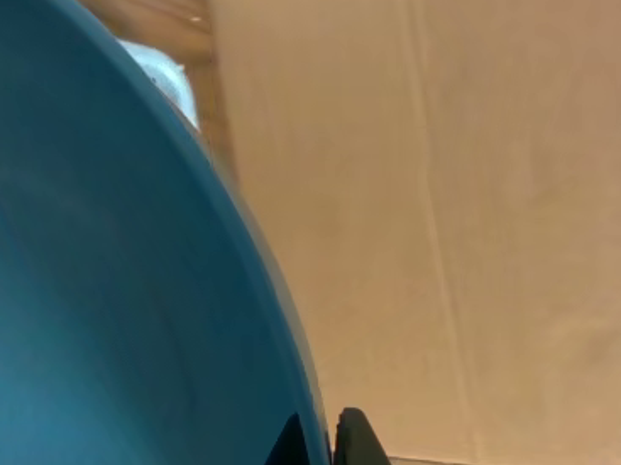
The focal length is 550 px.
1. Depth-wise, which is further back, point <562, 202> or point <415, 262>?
It would be point <415, 262>.
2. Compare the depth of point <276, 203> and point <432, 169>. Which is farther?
I'd go with point <276, 203>.
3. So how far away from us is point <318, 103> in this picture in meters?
About 0.410 m.
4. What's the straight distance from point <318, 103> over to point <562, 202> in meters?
I'd say 0.185 m.
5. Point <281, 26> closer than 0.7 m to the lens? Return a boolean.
True
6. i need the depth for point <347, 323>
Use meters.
Around 0.415 m.
